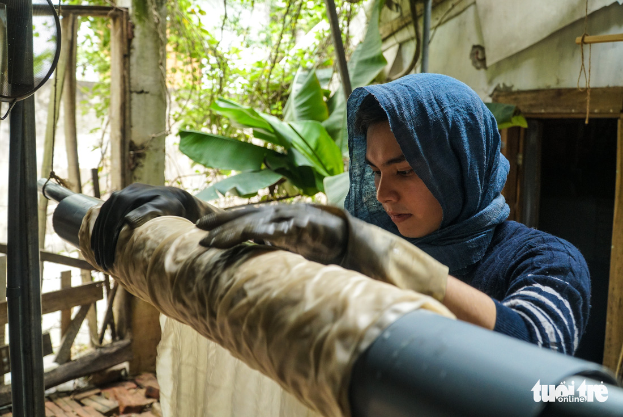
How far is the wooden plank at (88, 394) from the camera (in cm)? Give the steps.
Endpoints: (73, 398), (99, 389)
Real span ≈ 19.9 cm
Span in pixels = sqrt((99 - 73)^2 + (398 - 389)^2) = 28 px
Focal length ≈ 470 px
Distance from the camera = focal length * real span / span in pixels = 470 * 19.9 / 28 = 334.0 cm
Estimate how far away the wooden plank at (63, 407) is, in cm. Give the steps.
Endpoints: (56, 398), (74, 416)
Real span ≈ 17.1 cm
Span in pixels = sqrt((74 - 56)^2 + (416 - 398)^2) = 25 px
Distance from the camera = focal length * real span / span in pixels = 470 * 17.1 / 25 = 321.5 cm
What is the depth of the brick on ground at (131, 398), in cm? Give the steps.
Endpoints: (117, 402), (156, 399)
Real span ≈ 26.2 cm
Span in pixels = sqrt((156 - 117)^2 + (402 - 399)^2) = 39 px
Distance from the camera = focal length * real span / span in pixels = 470 * 26.2 / 39 = 315.7 cm
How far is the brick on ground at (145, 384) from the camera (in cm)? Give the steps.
Endpoints: (139, 374), (159, 400)
Real span ≈ 23.4 cm
Span in pixels = sqrt((159 - 139)^2 + (400 - 374)^2) = 33 px
Distance from the camera = focal length * real span / span in pixels = 470 * 23.4 / 33 = 333.3 cm
